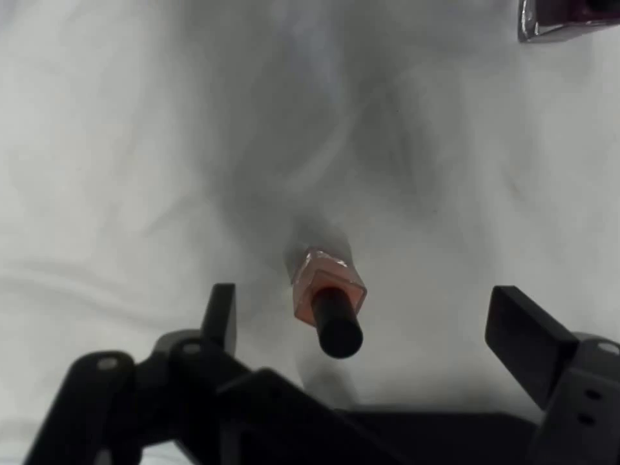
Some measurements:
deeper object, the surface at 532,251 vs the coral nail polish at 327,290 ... the surface at 532,251
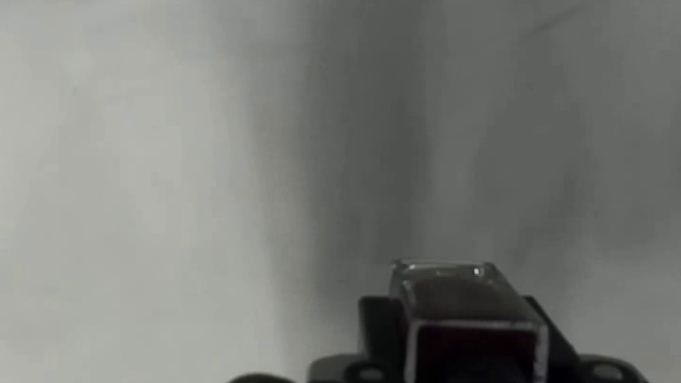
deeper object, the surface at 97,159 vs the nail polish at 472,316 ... the surface at 97,159
